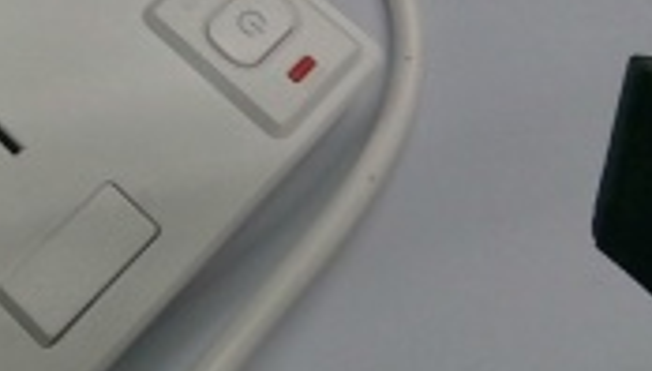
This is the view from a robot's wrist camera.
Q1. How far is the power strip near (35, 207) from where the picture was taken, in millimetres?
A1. Roughly 142mm from the viewpoint.

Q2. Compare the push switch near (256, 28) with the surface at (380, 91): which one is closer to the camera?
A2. That's the push switch near (256, 28).

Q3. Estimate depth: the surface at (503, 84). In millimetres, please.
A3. It's about 207mm away.

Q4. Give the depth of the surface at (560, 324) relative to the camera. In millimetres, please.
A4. Estimated at 193mm.

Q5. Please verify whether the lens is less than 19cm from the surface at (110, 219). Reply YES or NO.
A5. YES

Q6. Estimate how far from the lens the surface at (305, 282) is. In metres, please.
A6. About 0.166m.

